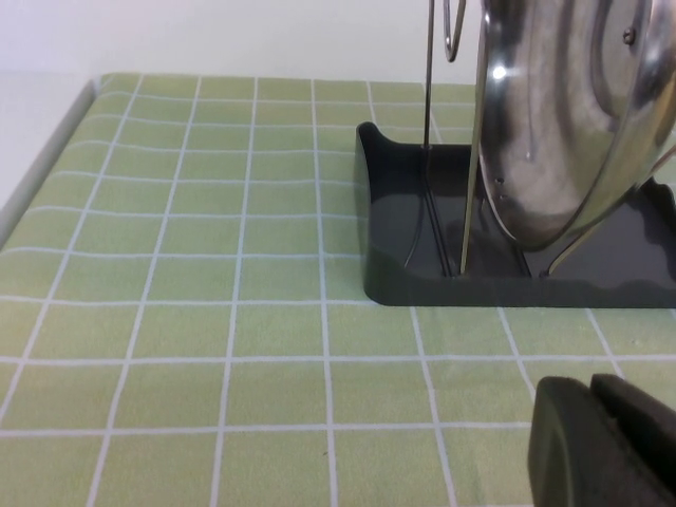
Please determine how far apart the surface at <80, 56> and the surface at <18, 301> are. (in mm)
My estimate is 299 mm.

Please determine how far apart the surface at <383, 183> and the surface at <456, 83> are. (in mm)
My estimate is 178 mm.

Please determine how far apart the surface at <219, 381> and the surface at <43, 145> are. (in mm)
My estimate is 276 mm.

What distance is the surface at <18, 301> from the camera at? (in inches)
Close to 14.0 in.

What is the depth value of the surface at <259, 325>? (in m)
I'd say 0.347 m.

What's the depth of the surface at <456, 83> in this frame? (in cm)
It's about 58.5 cm away.

